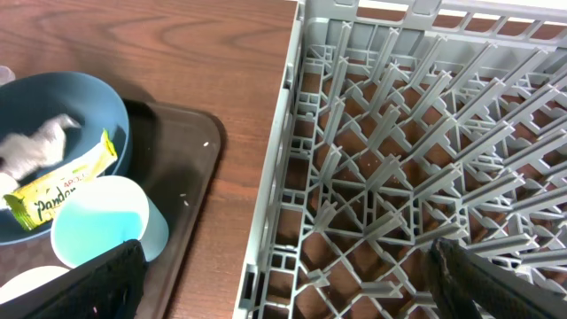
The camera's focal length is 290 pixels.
Question: Are my finger tips less than 10 cm off from the light blue cup near (109,215)?
Answer: no

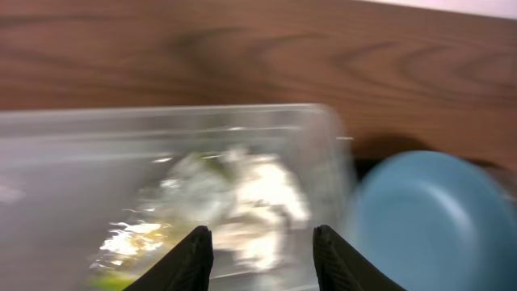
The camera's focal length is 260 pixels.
Question: Are my finger tips less than 10 cm off from the light blue cup?
Answer: no

